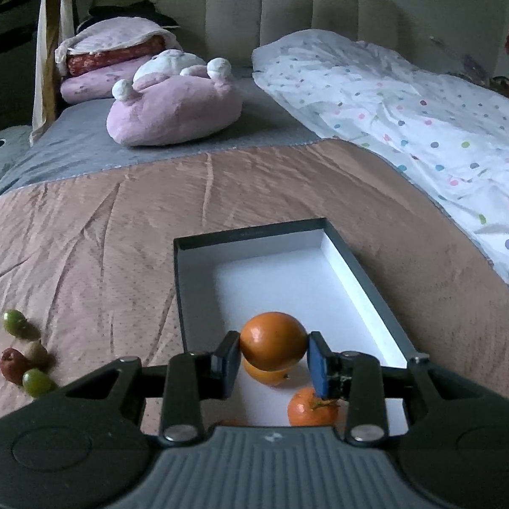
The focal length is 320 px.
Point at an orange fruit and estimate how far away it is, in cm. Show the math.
Pixel: (274, 340)
Endpoints: (273, 312), (273, 370)
Size in the image = 370 − 312 = 58 px
Physical size ≈ 2.7 cm
Distance = focal length × physical size ÷ size in the image = 320 × 2.7 ÷ 58 = 14.9 cm
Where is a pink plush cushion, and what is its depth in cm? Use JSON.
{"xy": [180, 109], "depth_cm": 55.0}
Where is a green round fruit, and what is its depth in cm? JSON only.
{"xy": [36, 382], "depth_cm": 21.3}
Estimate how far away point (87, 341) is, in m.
0.270
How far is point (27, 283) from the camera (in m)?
0.311
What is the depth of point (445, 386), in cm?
8.0
